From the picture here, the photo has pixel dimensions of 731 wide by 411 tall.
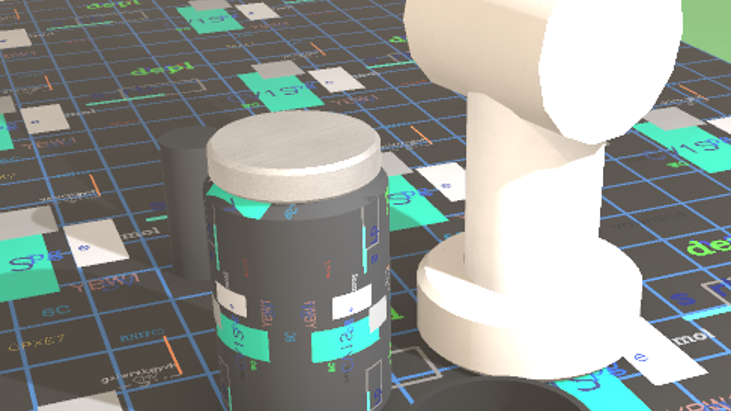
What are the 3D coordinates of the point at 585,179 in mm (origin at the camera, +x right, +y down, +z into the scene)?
(102, -12, 551)

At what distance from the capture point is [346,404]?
0.516m

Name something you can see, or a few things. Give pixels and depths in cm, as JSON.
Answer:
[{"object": "jar", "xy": [300, 271], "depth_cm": 48.4}]

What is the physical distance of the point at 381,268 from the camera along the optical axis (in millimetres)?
509

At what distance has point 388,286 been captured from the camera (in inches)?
20.58

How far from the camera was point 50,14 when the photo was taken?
119.7 cm

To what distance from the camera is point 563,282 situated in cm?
56.6

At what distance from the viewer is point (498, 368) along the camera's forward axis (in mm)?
560

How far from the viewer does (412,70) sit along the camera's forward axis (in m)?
1.012

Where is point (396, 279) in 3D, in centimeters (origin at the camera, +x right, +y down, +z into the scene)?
(1.7, 4.1, 66.4)

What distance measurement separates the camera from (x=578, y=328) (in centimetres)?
55.0

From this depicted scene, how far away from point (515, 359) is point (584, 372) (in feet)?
0.116

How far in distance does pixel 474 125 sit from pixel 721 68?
0.517m
